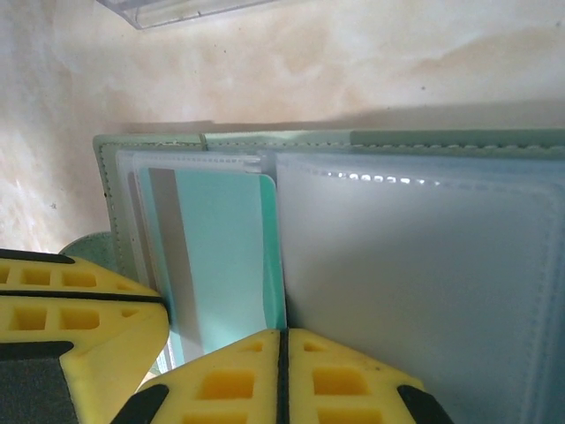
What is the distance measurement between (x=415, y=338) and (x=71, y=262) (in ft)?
0.38

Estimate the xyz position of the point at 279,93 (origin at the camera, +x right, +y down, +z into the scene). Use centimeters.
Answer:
(-0.1, -3.0, 8.4)

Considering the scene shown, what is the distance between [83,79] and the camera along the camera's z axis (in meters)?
0.13

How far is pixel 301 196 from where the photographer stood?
0.08m

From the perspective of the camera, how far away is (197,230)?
10.3cm

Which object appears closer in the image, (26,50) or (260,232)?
(260,232)

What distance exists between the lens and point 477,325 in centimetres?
6.1

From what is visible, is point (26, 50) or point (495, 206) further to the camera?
point (26, 50)

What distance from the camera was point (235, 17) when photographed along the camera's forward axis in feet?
0.28

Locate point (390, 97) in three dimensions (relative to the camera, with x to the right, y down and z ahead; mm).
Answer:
(21, -24, 69)

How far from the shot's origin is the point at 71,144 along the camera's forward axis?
152 millimetres

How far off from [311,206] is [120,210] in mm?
85

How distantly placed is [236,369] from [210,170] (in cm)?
5.0

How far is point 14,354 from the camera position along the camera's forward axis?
80mm

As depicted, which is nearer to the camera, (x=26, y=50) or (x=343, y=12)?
(x=343, y=12)

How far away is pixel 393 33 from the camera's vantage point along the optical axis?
0.07 meters

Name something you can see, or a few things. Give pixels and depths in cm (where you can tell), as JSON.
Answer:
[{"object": "grey-green card holder", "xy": [265, 141], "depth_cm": 8.8}, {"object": "teal credit card", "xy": [225, 247], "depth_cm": 9.7}, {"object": "small clear tray", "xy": [177, 11]}]

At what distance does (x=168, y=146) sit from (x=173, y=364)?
8.4 cm
